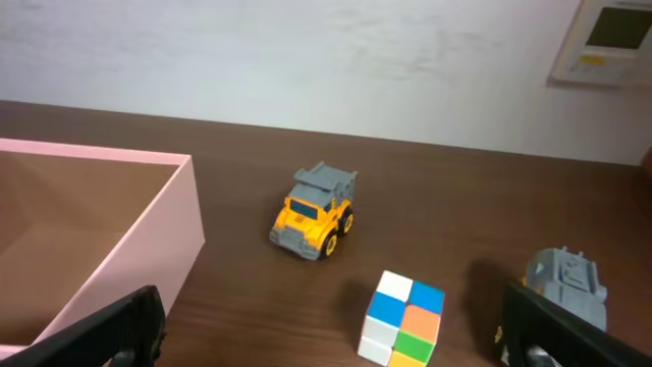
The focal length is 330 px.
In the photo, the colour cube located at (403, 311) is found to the right of the gripper.
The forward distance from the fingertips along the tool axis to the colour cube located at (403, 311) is 0.11 m.
